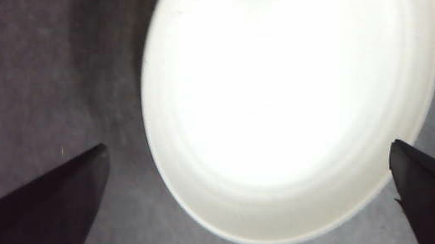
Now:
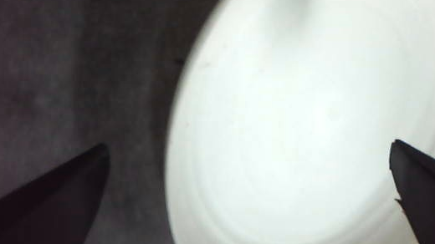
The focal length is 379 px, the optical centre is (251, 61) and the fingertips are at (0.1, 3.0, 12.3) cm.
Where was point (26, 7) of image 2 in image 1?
out of view
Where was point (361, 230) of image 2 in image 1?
[325, 177]
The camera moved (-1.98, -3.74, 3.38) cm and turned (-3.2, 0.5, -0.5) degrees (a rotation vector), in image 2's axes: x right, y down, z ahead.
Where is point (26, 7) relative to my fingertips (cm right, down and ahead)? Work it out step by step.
In image 1: out of view, so can't triangulate
Estimated depth ≈ 12.6 cm
Right of the camera = (x - centre x) × depth / focal length = (26 - 251) × 12.6 / 379 = -7.5 cm
Down from the camera = (y - centre y) × depth / focal length = (7 - 61) × 12.6 / 379 = -1.8 cm
Offset = (right, down, depth) - fingertips = (-7.5, -1.8, 12.6) - (0.1, 3.0, 12.3) = (-7.6, -4.8, 0.3) cm
Between the fingers? no
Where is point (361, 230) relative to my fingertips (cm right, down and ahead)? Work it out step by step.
In image 1: (325, 177)
Lens distortion: small
Corrected for the turn = (325, 177) rotated by (3.2, -0.5, 0.5) degrees = (320, 155)
Parallax in y = 155 - 230 = -75 px
Pixels from centre = 155 - 61 = 94 px
Depth = (focal length × move down - pixels from centre × move ahead) / parallax = (379 × (-3.74) - 94 × 3.38) / (-75) = (-1417.46 - 317.72) / (-75) = -1735.18 / (-75) = 23.1 cm
Right of the camera = (x - centre x) × depth / focal length = (361 - 251) × 23.1 / 379 = 6.7 cm
Down from the camera = (y - centre y) × depth / focal length = (230 - 61) × 23.1 / 379 = 10.3 cm
Offset = (right, down, depth) - fingertips = (6.7, 10.3, 23.1) - (0.1, 3.0, 12.3) = (6.6, 7.3, 10.8) cm
Between the fingers? no
